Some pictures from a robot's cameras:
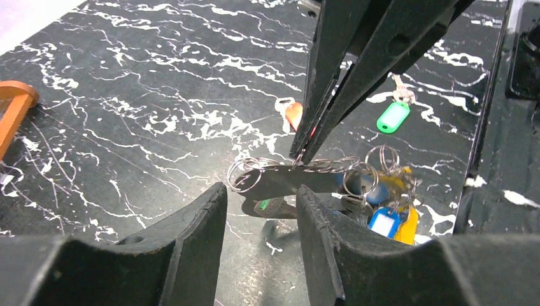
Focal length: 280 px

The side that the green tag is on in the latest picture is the right.
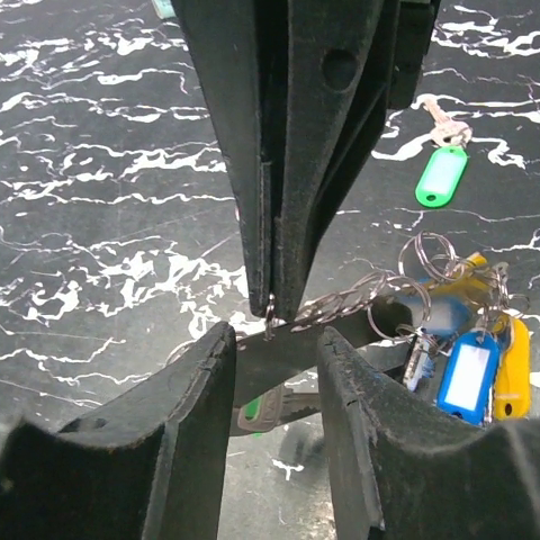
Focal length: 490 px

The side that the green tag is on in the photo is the right.
